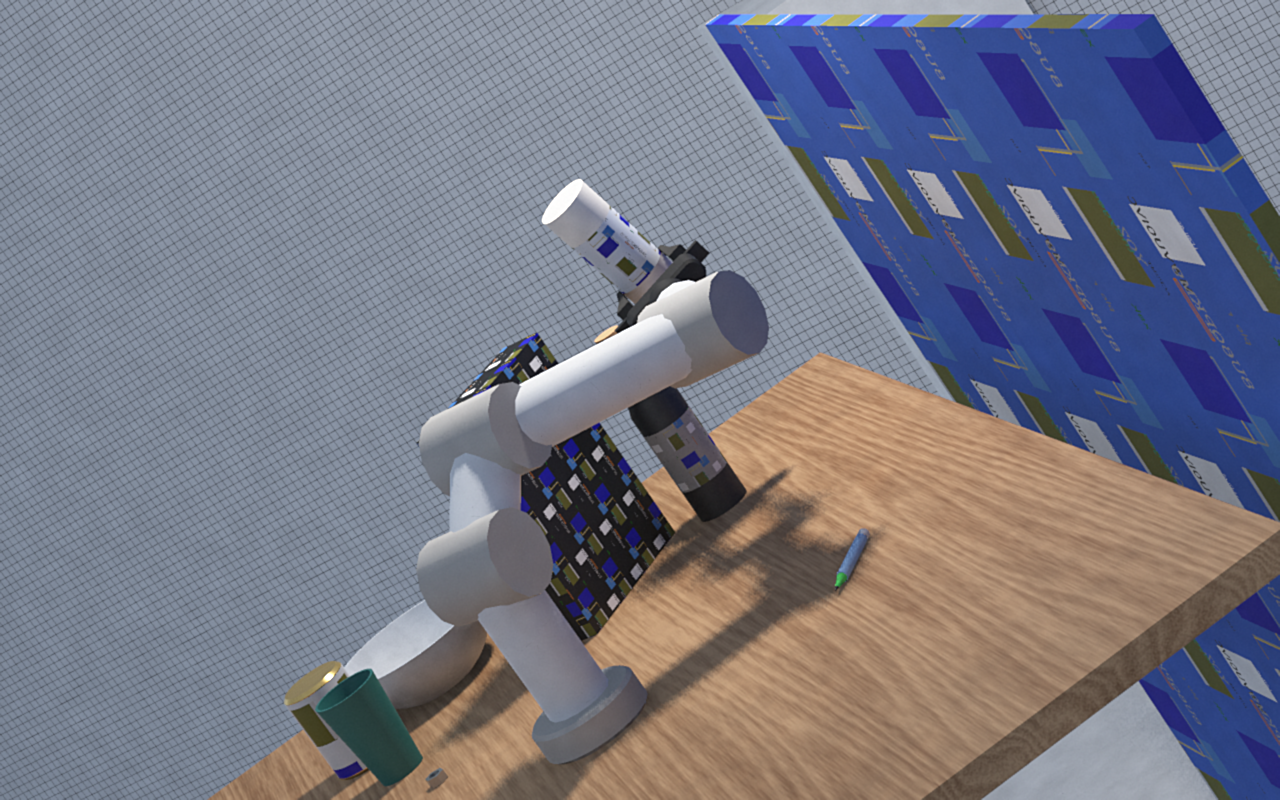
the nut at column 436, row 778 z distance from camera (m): 3.2
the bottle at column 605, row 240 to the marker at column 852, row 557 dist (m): 0.5
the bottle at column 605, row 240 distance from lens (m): 3.3
